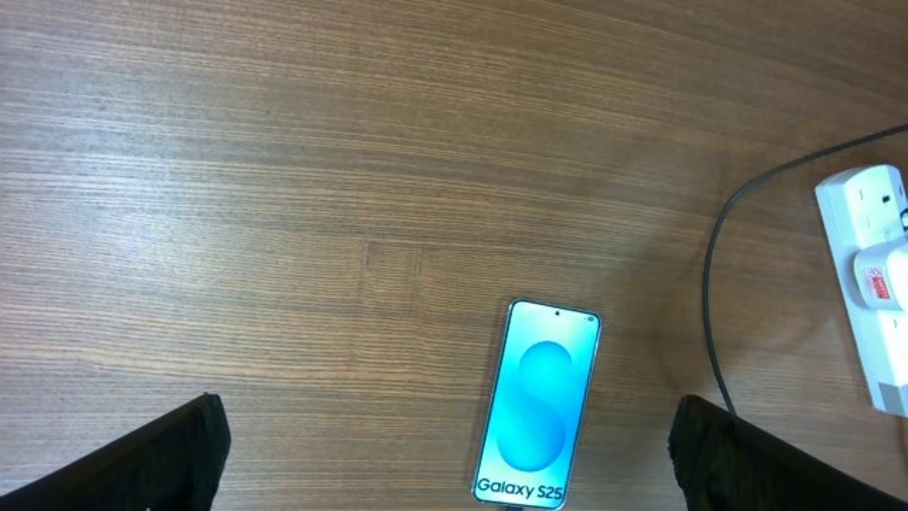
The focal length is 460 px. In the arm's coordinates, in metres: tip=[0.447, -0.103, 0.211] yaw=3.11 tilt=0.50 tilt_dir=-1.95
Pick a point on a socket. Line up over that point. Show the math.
Socket: at (861, 200)
Going straight down, the gripper lands at: (393, 308)
Gap right in the picture ≈ 0.359 m
Gap up in the picture ≈ 0.083 m
Picture right, in the arm's axes = (cos(yaw), sin(yaw)) = (cos(3.11), sin(3.11)) = (-1.000, 0.032)
Picture up, in the arm's axes = (-sin(yaw), cos(yaw)) = (-0.032, -1.000)
Move = gap right × picture right + gap up × picture up = 0.359 × (-1.000, 0.032) + 0.083 × (-0.032, -1.000) = (-0.362, -0.072) m
Goal = tip + move = (0.447, -0.103) + (-0.362, -0.072) = (0.085, -0.175) m
Length of the move = √((-0.362)² + (-0.072)²) = 0.369 m
Lined up to begin with (within 0.02 m)? 0.369 ≥ 0.02, so no
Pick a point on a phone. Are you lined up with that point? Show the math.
Phone: at (549, 345)
Going straight down, the gripper lands at: (393, 308)
Gap right in the picture ≈ 0.110 m
Gap up in the picture ≈ -0.027 m
Picture right, in the arm's axes = (cos(yaw), sin(yaw)) = (cos(3.11), sin(3.11)) = (-1.000, 0.032)
Picture up, in the arm's axes = (-sin(yaw), cos(yaw)) = (-0.032, -1.000)
Move = gap right × picture right + gap up × picture up = 0.110 × (-1.000, 0.032) + (-0.027) × (-0.032, -1.000) = (-0.109, 0.031) m
Goal = tip + move = (0.447, -0.103) + (-0.109, 0.031) = (0.338, -0.072) m
Length of the move = √((-0.109)² + 0.031²) = 0.113 m
Lined up (within 0.02 m)? 0.113 ≥ 0.02, so no
